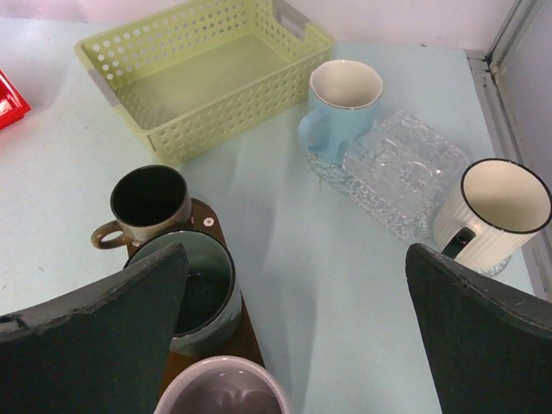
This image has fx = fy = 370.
the spot at (377,169) depth from viewpoint: 0.387 m
sensor-to-spot at (14,177) distance: 0.486 m
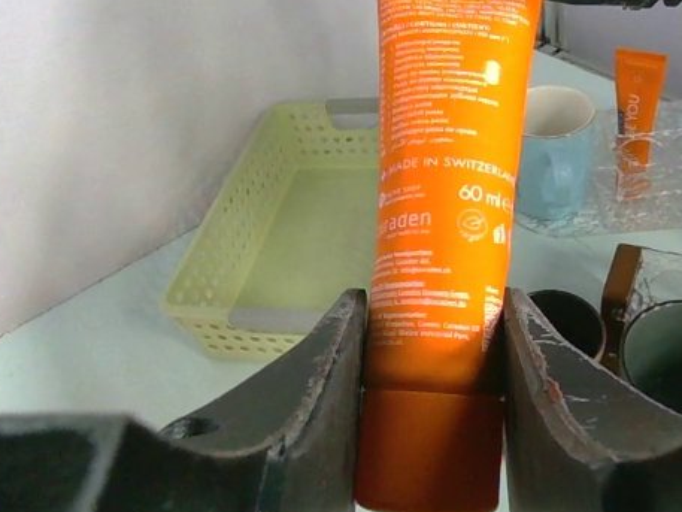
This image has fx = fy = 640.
the spot at (106,241) depth from viewpoint: 0.702 m
sensor-to-spot at (563,203) distance: 0.574 m
